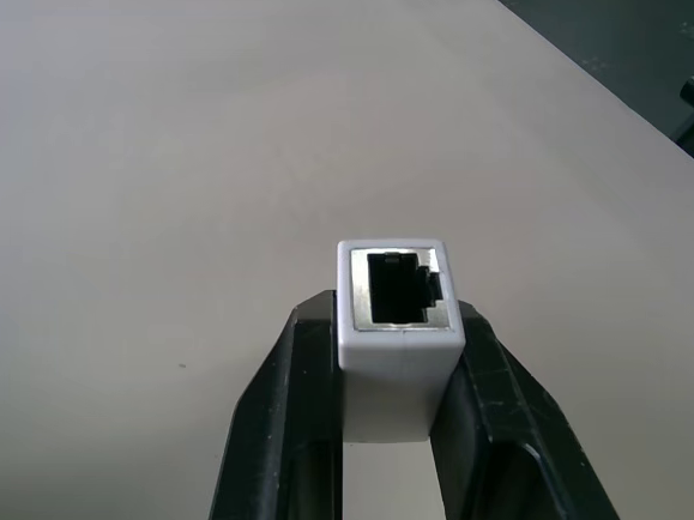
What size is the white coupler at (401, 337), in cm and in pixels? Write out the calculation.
Real span ≈ 3.5 cm
Endpoints: (400, 240), (403, 441)
Span in the image = √((403 − 400)² + (441 − 240)²) = 201 px
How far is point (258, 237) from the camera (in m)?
0.148
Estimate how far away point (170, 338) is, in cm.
12.8
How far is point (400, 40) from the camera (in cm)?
21.2
